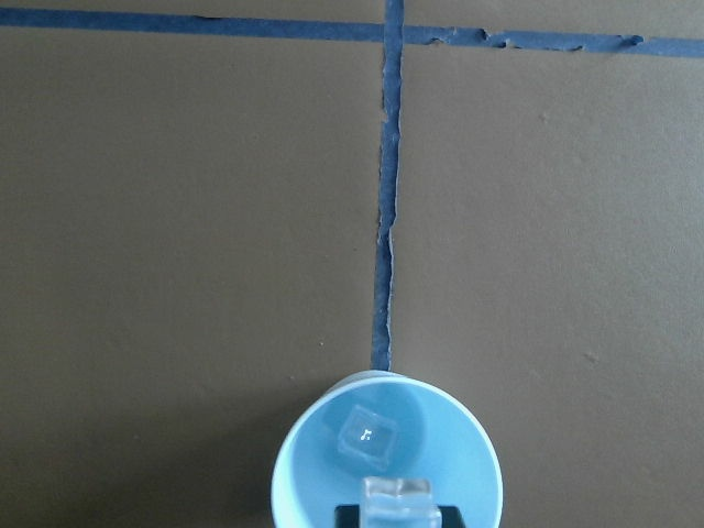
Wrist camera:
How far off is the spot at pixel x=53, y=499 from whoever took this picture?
Close to 247 mm.

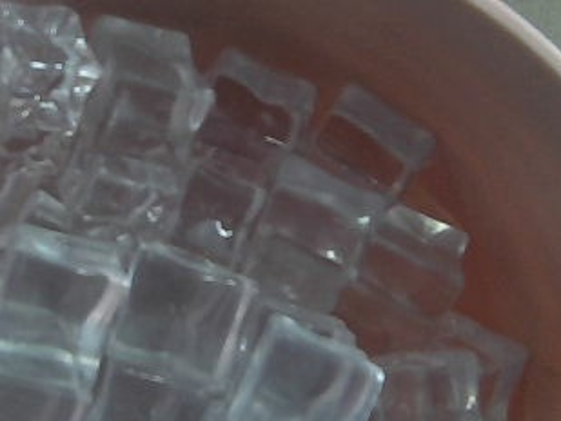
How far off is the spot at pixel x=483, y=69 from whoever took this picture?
Close to 149 mm.

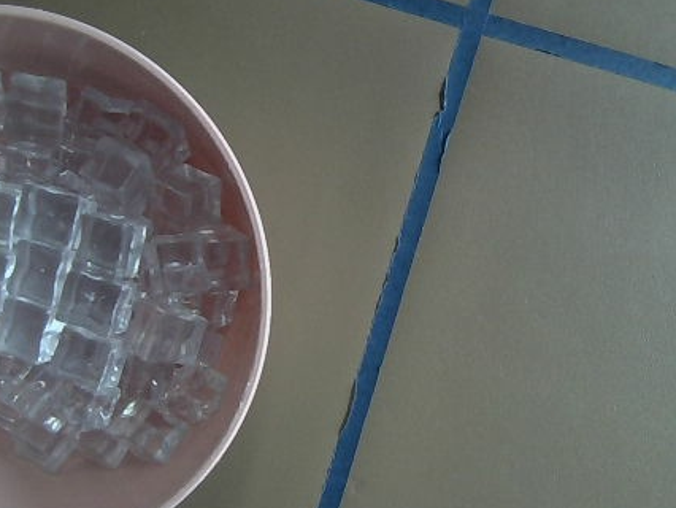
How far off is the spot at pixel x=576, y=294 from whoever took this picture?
Close to 349 mm.

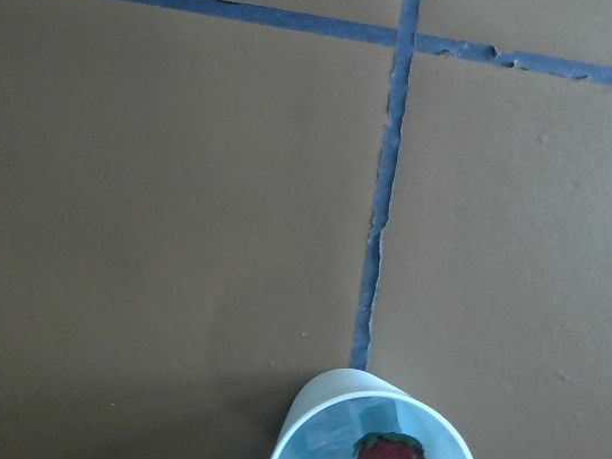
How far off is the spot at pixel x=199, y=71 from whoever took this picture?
Close to 273 mm.

